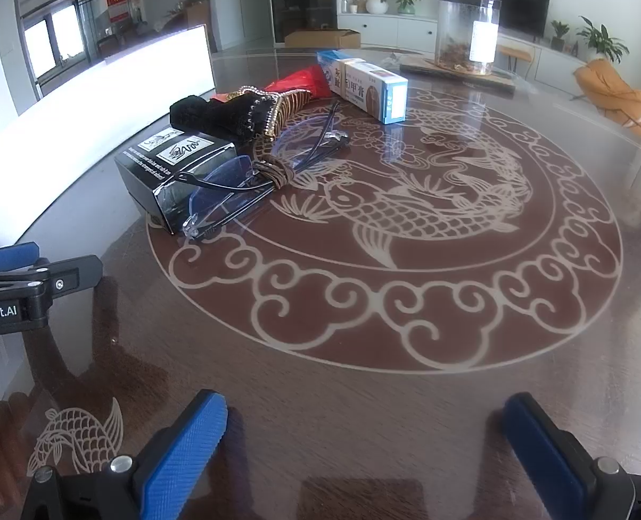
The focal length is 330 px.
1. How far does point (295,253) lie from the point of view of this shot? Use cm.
16.4 centimetres
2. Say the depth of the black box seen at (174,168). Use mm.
173 millimetres
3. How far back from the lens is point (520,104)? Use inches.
12.3 inches
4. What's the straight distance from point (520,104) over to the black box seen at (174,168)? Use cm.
37.6 centimetres
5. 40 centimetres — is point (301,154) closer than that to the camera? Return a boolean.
true
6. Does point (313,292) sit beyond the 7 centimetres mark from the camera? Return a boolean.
true
